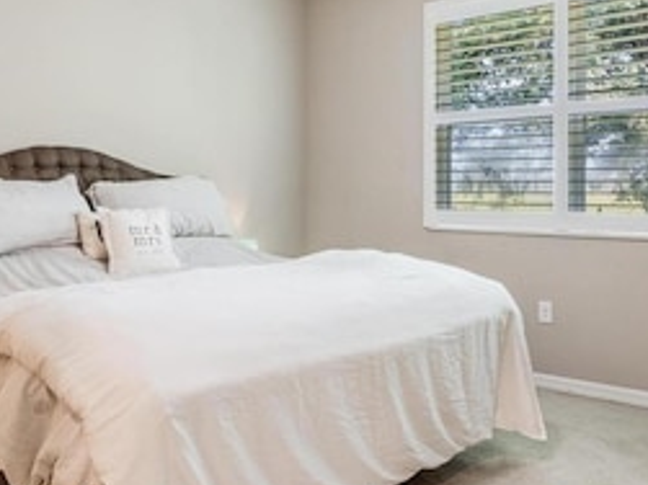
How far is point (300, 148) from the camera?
516cm

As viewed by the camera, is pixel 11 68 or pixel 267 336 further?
pixel 11 68

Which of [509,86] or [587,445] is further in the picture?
[509,86]

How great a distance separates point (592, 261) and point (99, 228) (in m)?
2.52

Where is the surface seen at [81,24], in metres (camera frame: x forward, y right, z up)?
(3.80, -1.30, 1.17)

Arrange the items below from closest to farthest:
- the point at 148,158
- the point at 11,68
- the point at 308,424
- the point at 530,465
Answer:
the point at 308,424
the point at 530,465
the point at 11,68
the point at 148,158

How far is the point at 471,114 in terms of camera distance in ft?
14.2

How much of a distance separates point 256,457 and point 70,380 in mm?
522

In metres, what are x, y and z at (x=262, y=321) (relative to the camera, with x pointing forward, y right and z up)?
(2.20, -0.19, -0.23)

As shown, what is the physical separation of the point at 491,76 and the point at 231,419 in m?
3.02

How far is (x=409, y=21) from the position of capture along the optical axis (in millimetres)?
4541

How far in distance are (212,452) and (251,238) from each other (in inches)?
121

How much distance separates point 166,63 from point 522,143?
2142mm

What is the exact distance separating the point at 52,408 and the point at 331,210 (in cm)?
328

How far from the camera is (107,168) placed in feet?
12.7

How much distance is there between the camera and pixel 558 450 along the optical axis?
3075 millimetres

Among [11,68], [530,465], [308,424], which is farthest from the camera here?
[11,68]

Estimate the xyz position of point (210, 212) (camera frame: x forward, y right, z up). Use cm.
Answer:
(386, -61, 17)

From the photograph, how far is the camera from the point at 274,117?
16.3ft

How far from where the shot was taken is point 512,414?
2935mm

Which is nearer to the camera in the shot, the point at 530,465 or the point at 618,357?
the point at 530,465

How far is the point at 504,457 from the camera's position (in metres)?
2.97

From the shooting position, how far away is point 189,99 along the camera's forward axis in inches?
173
